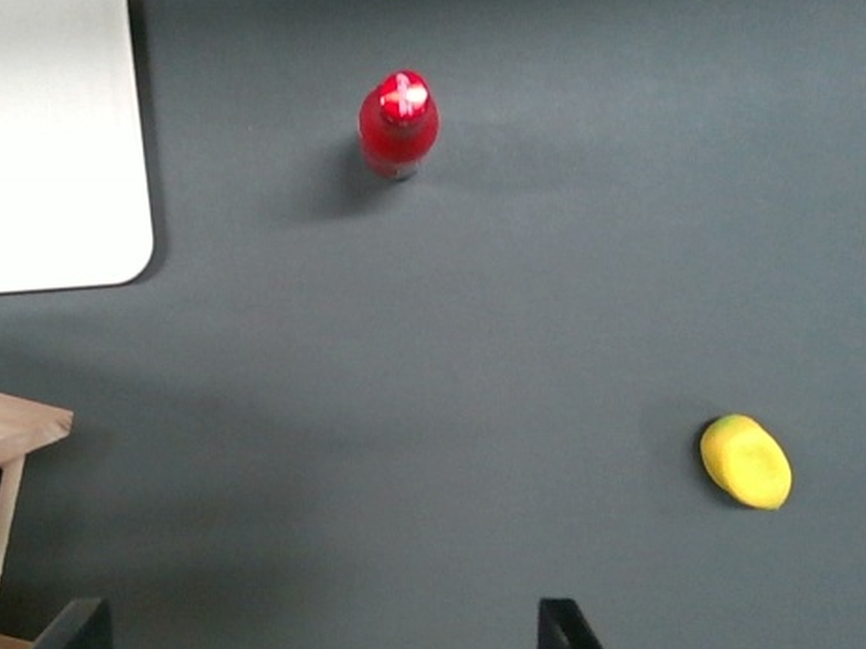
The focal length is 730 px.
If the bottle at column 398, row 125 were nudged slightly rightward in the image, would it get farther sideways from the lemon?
no
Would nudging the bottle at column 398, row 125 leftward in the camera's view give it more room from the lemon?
yes
